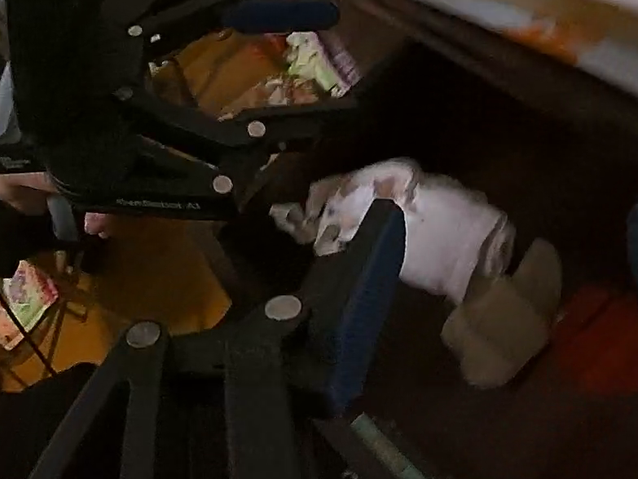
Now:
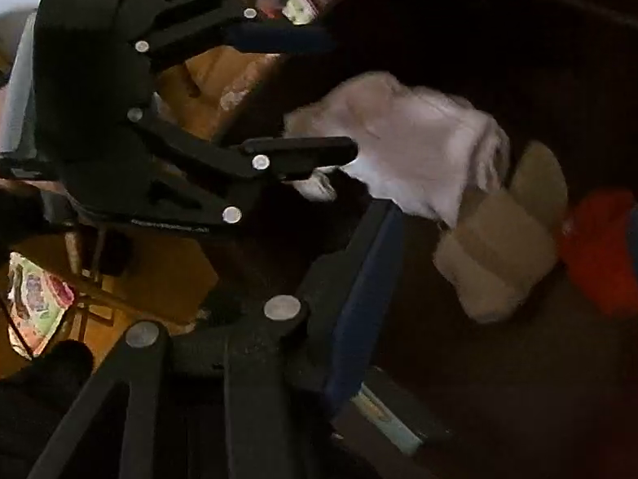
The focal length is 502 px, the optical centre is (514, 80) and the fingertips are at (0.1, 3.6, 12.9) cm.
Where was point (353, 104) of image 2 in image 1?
[375, 188]
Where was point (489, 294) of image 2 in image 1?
[488, 366]
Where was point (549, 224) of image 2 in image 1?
[544, 313]
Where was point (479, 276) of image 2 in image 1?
[480, 350]
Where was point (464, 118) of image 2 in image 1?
[479, 212]
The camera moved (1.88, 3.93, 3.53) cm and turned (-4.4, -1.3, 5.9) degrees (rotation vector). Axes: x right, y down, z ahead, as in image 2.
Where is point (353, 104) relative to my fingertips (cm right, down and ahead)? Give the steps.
In image 1: (375, 188)
Lens distortion: too large to triangulate
Estimated depth ≈ 28.4 cm
Right of the camera ≈ -9.5 cm
Down from the camera ≈ 1.4 cm
From the fingertips = (right, down, depth) - fingertips = (-9.5, 1.4, 28.4) - (0.1, 3.6, 12.9) = (-9.6, -2.2, 15.5) cm
Between the fingers? no
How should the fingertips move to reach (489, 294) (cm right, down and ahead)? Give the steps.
In image 1: (488, 366)
Lens distortion: noticeable, but triangulation still works here
Corrected for the turn = (488, 366) rotated by (4.4, 1.3, -5.9) degrees = (527, 317)
Shift in x = 527 - 489 = 38 px
Pixels from centre = 527 - 514 = 13 px
Depth = (focal length · move right - pixels from centre · move ahead) / shift = (502 · 1.88 - 13 · 3.53) / 38 = (943.76 - 45.89) / 38 = 897.87 / 38 = 23.6 cm
Right of the camera ≈ -1.2 cm
Down from the camera ≈ 10.8 cm
From the fingertips = (right, down, depth) - fingertips = (-1.2, 10.8, 23.6) - (0.1, 3.6, 12.9) = (-1.3, 7.2, 10.7) cm
Between the fingers? no
